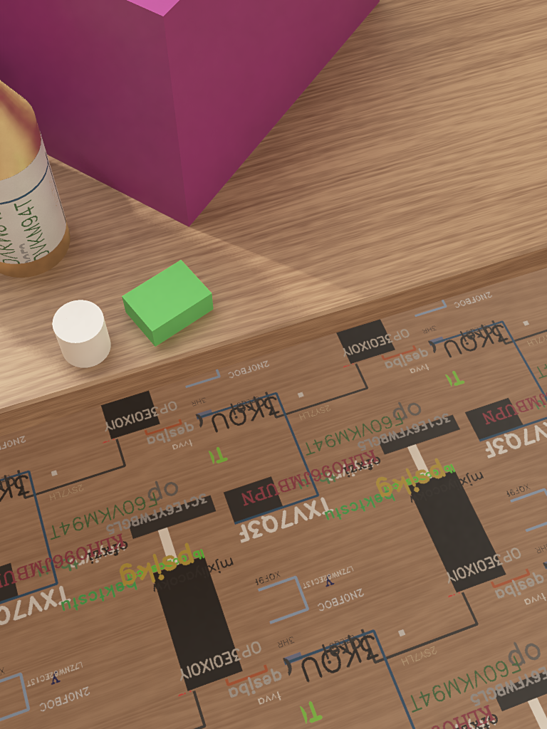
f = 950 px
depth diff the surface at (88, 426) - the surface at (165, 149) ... 852mm.
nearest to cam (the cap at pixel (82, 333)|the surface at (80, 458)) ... The cap at pixel (82, 333).
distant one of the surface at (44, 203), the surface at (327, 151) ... The surface at (327, 151).
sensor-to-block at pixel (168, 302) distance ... 577mm.
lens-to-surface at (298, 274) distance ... 610mm.
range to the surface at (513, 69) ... 702mm.
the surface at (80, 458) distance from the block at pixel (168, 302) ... 868mm.
